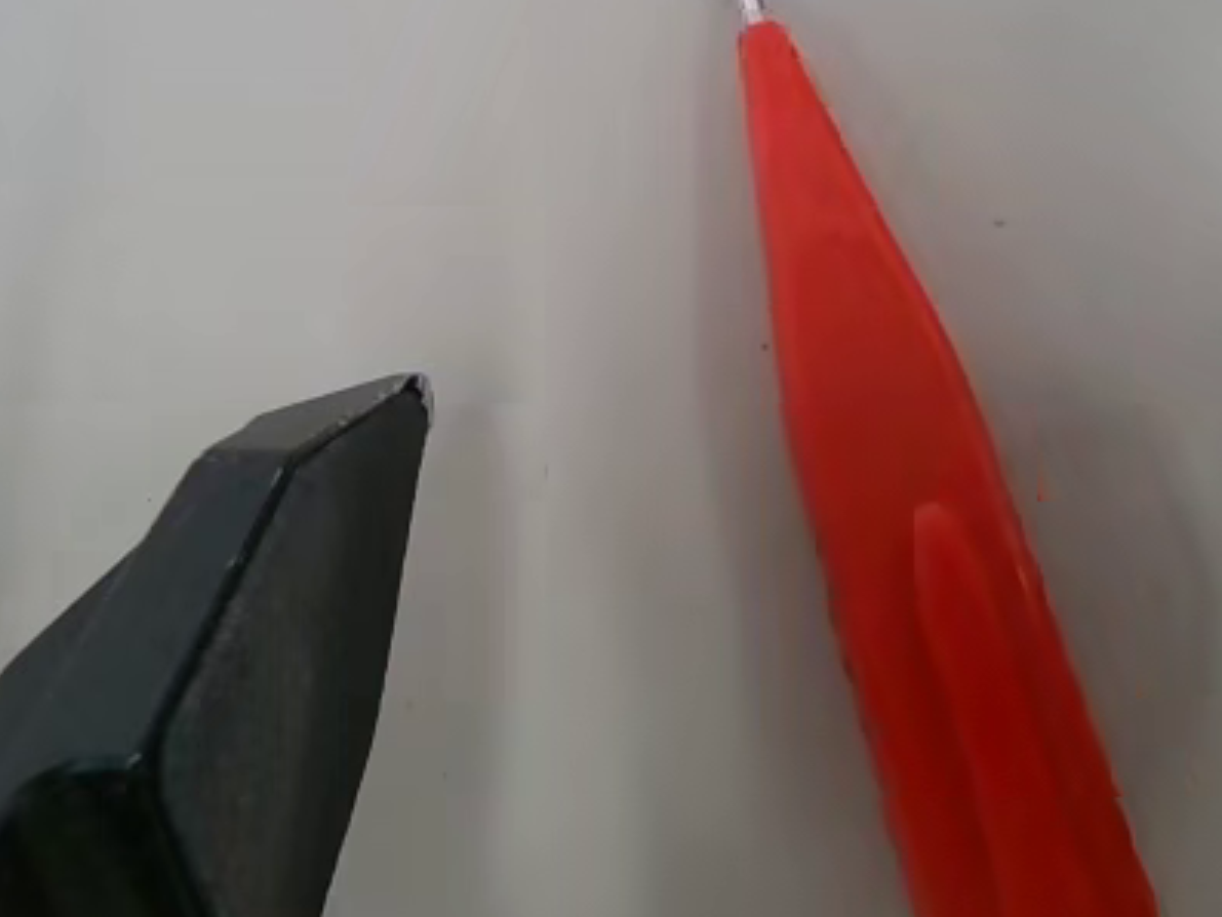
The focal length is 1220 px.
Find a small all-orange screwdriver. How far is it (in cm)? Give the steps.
Pixel: (897, 450)
Edges: (817, 554), (1009, 486)
Size in the image = √((1009 - 817)² + (554 - 486)²) = 204 px
Real size ≈ 1.7 cm
Distance = focal length × real size / size in the image = 1220 × 1.7 / 204 = 10.2 cm
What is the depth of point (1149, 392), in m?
0.11
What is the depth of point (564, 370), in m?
0.12
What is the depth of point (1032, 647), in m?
0.10
